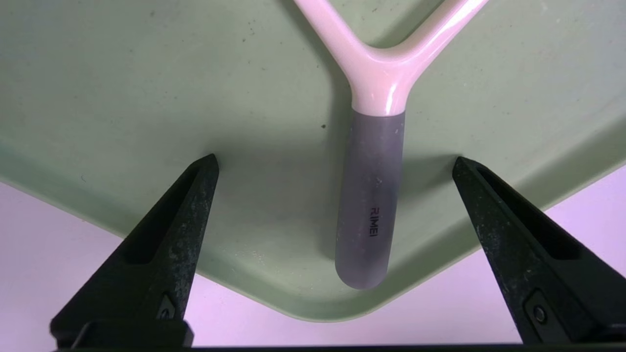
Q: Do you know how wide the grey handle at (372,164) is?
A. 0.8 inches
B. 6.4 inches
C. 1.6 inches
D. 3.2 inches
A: A
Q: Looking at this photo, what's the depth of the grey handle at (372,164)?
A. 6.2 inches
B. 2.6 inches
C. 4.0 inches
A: C
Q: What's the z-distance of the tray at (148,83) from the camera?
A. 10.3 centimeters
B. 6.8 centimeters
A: A
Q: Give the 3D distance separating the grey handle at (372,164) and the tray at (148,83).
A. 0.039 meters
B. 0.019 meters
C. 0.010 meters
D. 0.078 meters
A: D
